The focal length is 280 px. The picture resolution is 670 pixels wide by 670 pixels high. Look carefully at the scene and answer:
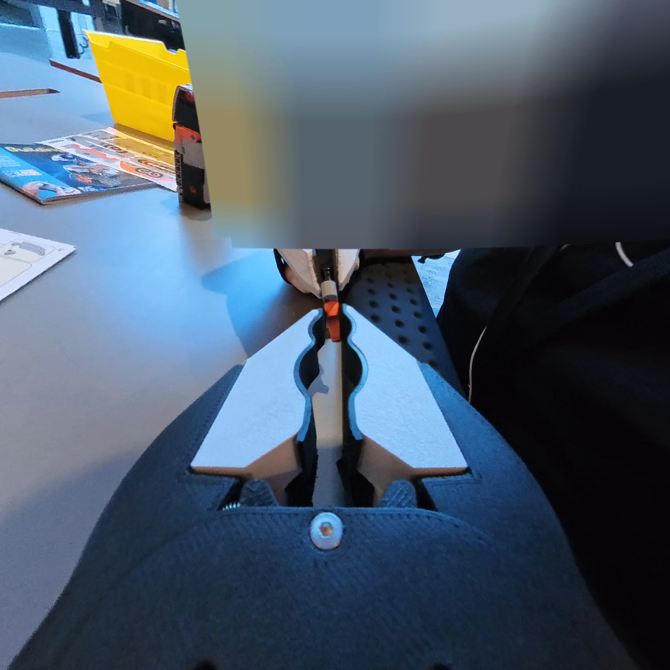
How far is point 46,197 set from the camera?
0.855 ft

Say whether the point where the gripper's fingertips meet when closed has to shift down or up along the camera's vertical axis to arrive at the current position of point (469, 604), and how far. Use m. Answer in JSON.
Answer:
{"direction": "down", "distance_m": 0.054}

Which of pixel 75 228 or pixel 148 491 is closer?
pixel 148 491

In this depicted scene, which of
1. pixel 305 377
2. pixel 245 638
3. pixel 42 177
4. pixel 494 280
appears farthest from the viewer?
pixel 42 177

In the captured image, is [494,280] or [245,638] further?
[494,280]

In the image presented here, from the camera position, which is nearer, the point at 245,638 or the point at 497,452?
the point at 245,638

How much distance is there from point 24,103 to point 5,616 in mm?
624

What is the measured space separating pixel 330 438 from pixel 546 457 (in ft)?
0.458

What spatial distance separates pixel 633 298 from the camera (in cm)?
16.0

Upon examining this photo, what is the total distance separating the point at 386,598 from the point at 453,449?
0.115 ft

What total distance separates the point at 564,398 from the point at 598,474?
4.2 cm

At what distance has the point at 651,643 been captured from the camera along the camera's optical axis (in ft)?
0.490

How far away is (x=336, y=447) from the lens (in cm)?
18.0

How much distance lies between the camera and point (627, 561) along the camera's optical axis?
0.489 ft

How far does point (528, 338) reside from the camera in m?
0.197

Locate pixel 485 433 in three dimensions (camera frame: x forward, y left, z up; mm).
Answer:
(72, -38, -25)

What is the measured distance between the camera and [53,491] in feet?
0.412

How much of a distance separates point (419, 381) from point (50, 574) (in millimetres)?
159

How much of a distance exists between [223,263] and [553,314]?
27.9 centimetres

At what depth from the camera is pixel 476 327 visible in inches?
9.69

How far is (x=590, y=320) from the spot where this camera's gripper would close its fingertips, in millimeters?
162

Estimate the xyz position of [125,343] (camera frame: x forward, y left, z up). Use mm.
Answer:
(187, 139, -6)

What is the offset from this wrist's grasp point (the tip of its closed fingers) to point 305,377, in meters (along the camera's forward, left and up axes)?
(-0.049, 0.010, -0.030)

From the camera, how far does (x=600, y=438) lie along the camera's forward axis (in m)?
0.155

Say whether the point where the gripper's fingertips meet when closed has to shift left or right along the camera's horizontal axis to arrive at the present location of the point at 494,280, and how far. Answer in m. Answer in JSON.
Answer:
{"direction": "right", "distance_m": 0.139}

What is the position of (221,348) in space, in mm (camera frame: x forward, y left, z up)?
(207, 84, -10)

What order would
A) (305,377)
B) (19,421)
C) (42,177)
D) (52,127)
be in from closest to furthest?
(305,377)
(19,421)
(42,177)
(52,127)
